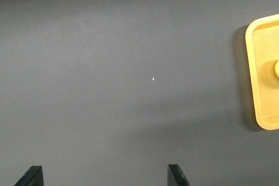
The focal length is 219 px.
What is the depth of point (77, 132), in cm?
57.1
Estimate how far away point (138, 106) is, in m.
0.554
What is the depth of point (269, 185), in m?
0.571
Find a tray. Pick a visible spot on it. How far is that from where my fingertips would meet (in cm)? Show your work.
Where the fingertips would meet: pixel (106, 179), depth ≈ 16.4 cm
Tray: pixel (258, 83), depth ≈ 52.7 cm
Ahead = object depth − fingertip depth = 52.7 − 16.4 = 36.3 cm
Right of the fingertips ≈ 35.0 cm
Down from the fingertips ≈ -9.5 cm
Total distance = √(ahead² + right² + down²) = √(36.3² + 35.0² + (-9.5)²) = 51.3 cm
